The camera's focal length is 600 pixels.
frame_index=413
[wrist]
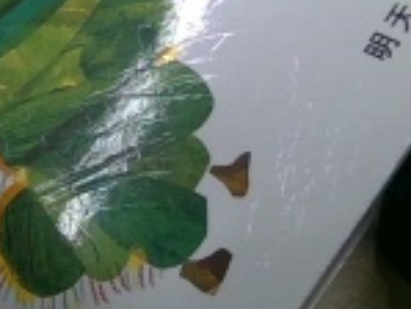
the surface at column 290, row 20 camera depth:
3.4 inches.
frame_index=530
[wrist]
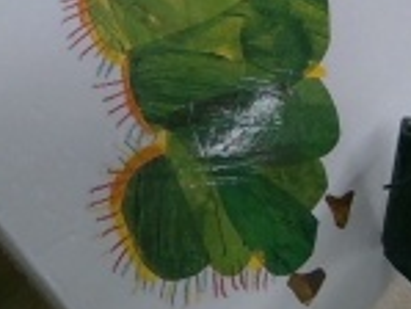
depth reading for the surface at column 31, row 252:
2.9 inches.
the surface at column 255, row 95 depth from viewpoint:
3.6 inches.
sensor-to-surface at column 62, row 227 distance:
3.0 inches.
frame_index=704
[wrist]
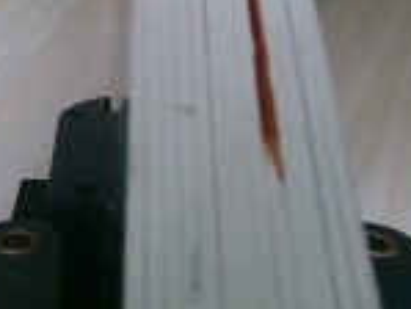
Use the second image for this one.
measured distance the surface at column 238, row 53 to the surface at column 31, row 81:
1.3 inches.
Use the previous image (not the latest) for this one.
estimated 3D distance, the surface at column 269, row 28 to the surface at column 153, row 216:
1.3 inches.
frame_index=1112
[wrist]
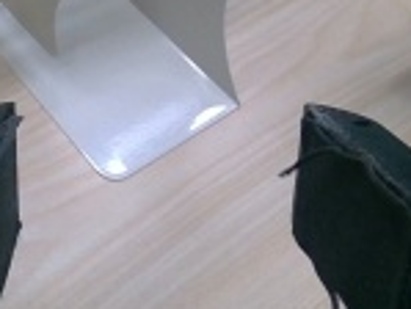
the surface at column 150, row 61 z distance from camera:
12.8 inches.
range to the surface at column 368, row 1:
15.2 inches.
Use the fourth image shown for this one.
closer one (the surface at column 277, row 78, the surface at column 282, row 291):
The surface at column 282, row 291.
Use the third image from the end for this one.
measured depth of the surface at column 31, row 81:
2.9 inches.
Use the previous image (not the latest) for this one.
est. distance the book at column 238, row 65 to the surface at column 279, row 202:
0.7 inches.
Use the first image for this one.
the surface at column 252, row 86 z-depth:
3.4 inches.
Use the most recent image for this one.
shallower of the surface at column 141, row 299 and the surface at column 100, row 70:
The surface at column 141, row 299.
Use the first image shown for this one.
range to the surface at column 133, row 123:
3.5 inches.
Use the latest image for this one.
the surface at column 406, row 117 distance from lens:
13.3 inches.
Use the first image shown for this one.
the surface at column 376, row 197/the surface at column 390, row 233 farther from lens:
The surface at column 390, row 233.
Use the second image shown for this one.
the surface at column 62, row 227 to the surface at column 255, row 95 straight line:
1.4 inches.
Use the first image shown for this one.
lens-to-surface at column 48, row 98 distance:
3.6 inches.
